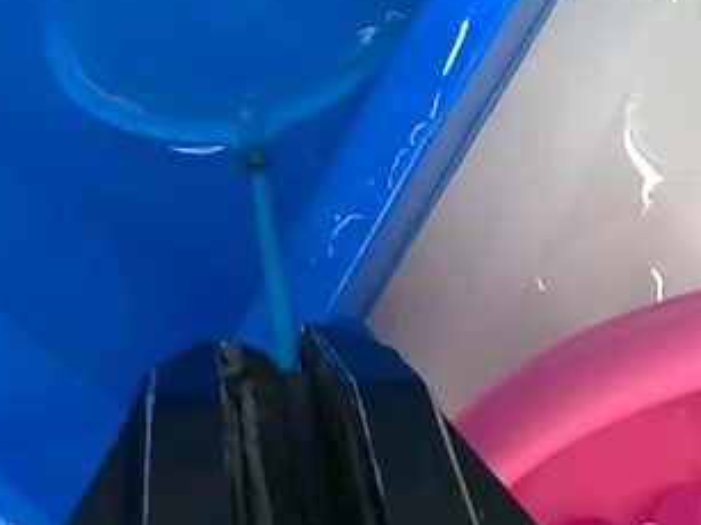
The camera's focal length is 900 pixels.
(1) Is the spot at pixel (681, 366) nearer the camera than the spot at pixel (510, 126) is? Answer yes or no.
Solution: yes
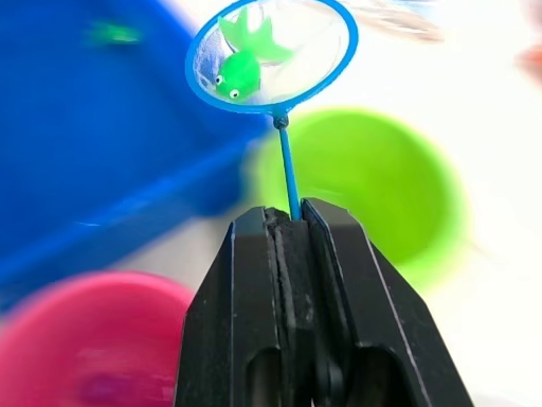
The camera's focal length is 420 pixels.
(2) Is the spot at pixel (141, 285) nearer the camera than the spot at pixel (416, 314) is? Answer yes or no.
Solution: no
